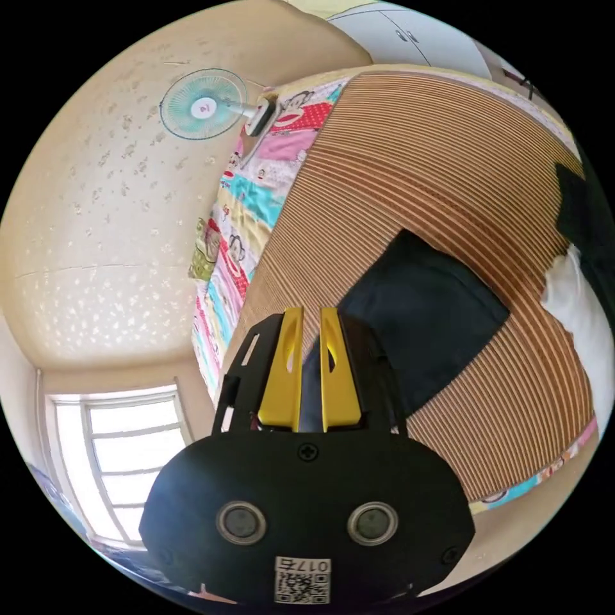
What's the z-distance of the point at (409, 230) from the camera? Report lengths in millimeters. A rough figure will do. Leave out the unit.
230
